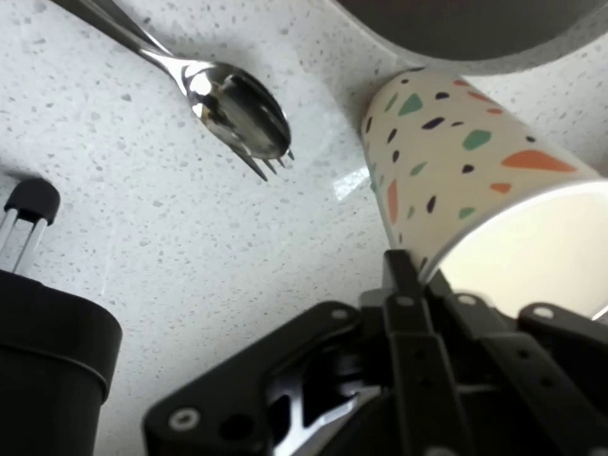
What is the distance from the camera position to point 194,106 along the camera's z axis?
19.6 cm

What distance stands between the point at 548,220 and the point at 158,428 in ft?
0.540

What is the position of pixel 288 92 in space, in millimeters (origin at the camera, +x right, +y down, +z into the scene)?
(-7, -62, 214)

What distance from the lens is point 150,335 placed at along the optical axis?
0.320 m

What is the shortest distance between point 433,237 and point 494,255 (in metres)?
0.067

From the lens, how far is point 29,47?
0.185 meters

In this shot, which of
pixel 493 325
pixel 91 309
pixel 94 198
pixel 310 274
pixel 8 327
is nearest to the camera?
pixel 493 325

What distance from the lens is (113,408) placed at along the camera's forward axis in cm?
38.0

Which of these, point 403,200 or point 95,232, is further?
point 95,232

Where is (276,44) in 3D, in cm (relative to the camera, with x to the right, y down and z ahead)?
(-1.2, -7.8, 19.8)

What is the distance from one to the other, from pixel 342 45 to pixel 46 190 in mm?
151

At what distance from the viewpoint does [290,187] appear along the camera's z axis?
9.91 inches

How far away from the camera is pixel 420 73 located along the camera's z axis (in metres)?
0.207

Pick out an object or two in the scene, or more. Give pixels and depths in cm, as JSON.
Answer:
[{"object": "patterned cup", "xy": [463, 149], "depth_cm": 15.5}, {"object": "worktop", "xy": [217, 241], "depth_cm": 27.1}]

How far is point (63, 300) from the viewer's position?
7.28 inches

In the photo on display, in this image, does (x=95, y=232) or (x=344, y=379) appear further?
(x=95, y=232)

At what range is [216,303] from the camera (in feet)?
1.010

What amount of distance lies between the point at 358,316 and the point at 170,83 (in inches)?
5.46
